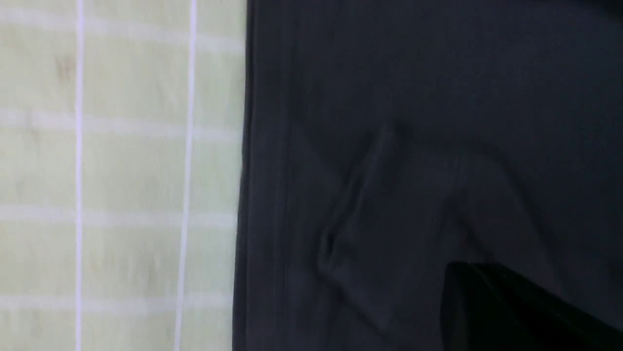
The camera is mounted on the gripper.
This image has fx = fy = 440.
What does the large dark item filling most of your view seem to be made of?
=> It seems to be made of soft fabric.
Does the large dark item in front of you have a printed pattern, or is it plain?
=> It looks plain, with no printed pattern visible.
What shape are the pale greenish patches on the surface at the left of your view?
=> Roughly rectangular
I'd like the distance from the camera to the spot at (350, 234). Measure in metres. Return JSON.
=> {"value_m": 0.240}
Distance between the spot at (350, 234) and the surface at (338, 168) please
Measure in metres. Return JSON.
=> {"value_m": 0.037}
